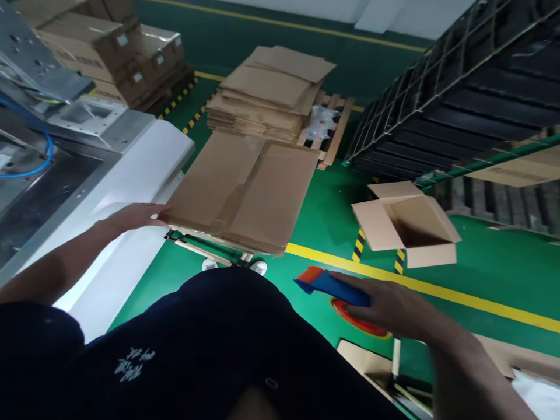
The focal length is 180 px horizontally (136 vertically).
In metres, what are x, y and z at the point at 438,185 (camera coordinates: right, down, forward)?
(1.468, -0.316, 2.286)

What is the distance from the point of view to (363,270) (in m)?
1.586

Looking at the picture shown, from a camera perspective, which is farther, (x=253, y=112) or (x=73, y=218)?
(x=253, y=112)

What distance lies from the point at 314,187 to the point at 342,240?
67.3 centimetres

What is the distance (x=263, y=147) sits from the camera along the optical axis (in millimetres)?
585

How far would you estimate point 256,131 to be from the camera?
4.839ft

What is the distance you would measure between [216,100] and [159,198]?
1.428 meters

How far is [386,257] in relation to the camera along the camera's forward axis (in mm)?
1941

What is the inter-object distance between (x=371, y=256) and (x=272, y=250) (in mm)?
1611

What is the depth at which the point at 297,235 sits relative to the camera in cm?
170.4

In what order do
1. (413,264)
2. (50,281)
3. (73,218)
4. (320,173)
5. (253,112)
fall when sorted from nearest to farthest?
(50,281) < (73,218) < (253,112) < (413,264) < (320,173)

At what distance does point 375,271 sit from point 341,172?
1.153 meters

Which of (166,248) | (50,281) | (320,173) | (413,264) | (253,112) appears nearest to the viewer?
(50,281)

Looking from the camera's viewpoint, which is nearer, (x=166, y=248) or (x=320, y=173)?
(x=166, y=248)

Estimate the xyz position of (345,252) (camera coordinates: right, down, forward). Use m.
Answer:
(0.516, 0.478, 1.761)

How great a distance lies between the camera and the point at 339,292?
0.364 metres

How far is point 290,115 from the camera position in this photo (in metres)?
1.478

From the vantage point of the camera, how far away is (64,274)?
0.222m

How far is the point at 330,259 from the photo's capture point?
5.535 ft

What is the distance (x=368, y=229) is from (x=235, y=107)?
5.226ft

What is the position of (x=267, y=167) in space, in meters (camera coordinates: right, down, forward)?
(-0.040, -0.164, 0.549)

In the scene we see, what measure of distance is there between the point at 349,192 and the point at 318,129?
812 millimetres
